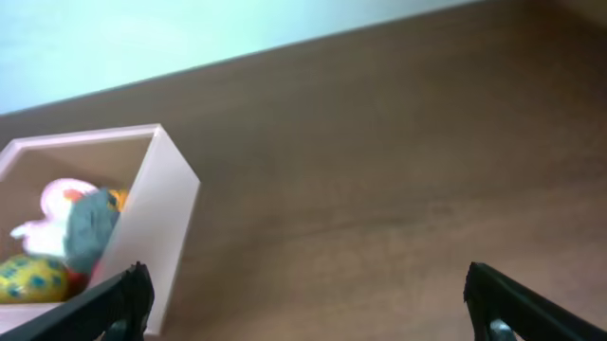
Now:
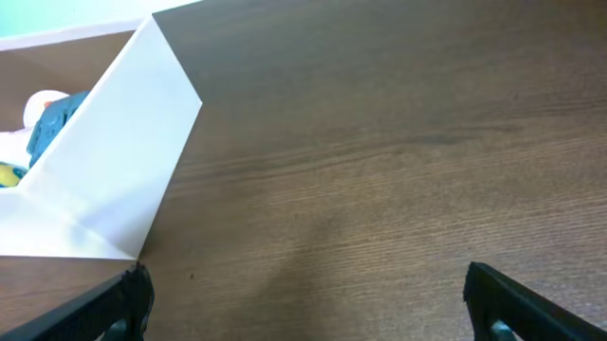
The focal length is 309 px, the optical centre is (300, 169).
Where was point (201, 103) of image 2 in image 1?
[200, 183]
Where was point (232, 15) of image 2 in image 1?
[218, 87]
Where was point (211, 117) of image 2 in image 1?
[208, 196]
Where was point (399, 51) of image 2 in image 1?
[363, 134]
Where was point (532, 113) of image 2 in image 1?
[462, 196]
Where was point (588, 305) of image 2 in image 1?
out of view
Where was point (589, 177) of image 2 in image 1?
[499, 253]
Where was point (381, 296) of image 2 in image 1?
out of view
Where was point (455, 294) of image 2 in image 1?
out of view
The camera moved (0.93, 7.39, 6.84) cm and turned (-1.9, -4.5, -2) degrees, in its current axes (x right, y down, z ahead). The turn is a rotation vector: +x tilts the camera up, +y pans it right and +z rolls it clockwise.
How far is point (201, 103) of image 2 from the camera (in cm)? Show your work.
Same point in image 1: (200, 183)
Lens distortion: small
Corrected for the turn = (200, 183) rotated by (1.9, 4.5, 2) degrees = (226, 170)
Disparity in y = 170 - 103 = 67 px
Pixels from centre = 170 - 169 = 1 px
Depth = (focal length · move down - pixels from centre · move ahead) / disparity = (309 · 7.39 - 1 · 6.84) / 67 = (2283.51 - 6.84) / 67 = 2276.67 / 67 = 34.0 cm
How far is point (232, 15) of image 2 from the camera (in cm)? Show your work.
Same point in image 1: (218, 87)
Lens distortion: small
Corrected for the turn = (218, 87) rotated by (1.9, 4.5, 2) degrees = (246, 75)
Disparity in y = 75 - 15 = 60 px
Pixels from centre = 75 - 169 = -94 px
Depth = (focal length · move down - pixels from centre · move ahead) / disparity = (309 · 7.39 - (-94) · 6.84) / 60 = (2283.51 - (-642.96)) / 60 = 2926.47 / 60 = 48.8 cm
